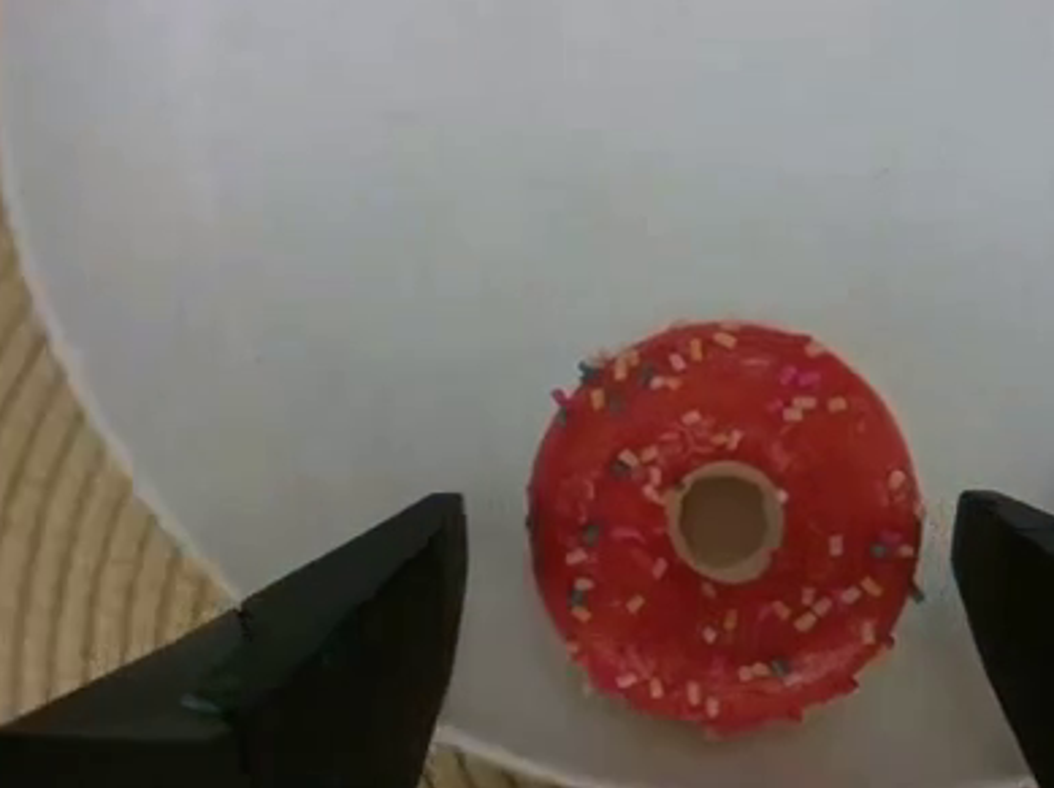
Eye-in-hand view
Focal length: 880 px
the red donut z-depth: 10.3 centimeters
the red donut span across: 4.6 centimeters
